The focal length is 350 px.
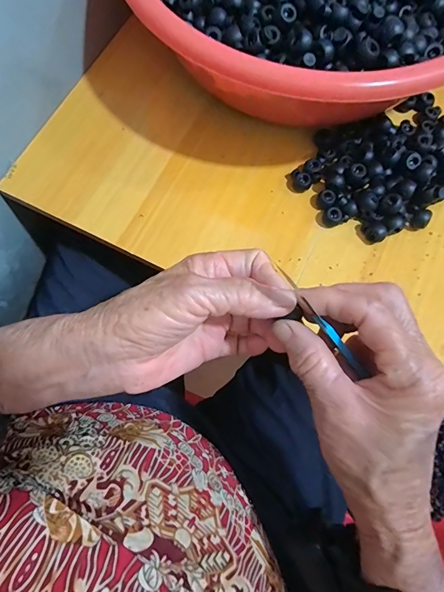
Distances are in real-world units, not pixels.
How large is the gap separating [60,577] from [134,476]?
7.1 centimetres

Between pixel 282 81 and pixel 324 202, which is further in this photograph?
pixel 324 202

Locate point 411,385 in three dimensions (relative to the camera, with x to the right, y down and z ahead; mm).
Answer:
(91, 43, 170)

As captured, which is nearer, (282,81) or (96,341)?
(96,341)

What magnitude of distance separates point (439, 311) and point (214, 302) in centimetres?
22.8

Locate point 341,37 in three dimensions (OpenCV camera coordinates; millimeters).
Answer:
(89, -193, 263)

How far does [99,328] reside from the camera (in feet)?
0.644

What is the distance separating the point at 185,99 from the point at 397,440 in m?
0.368

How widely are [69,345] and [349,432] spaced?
6.19 inches

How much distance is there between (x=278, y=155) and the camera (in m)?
0.356

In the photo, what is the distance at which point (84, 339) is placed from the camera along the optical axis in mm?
197

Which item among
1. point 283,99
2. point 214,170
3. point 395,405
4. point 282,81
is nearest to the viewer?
point 395,405

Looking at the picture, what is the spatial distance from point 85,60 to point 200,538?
1.483ft

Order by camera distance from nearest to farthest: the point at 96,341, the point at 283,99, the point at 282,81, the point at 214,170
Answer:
1. the point at 96,341
2. the point at 282,81
3. the point at 283,99
4. the point at 214,170

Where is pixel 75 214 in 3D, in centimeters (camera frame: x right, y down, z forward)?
(-13.9, -7.8, 33.6)

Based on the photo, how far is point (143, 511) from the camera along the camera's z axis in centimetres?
23.6

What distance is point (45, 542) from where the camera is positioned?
196mm

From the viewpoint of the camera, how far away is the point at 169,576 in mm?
218

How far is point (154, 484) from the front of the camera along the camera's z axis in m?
0.252

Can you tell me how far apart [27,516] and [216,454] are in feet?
0.513

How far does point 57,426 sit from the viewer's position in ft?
0.940

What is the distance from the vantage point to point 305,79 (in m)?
0.245

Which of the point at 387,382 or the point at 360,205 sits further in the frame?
the point at 360,205
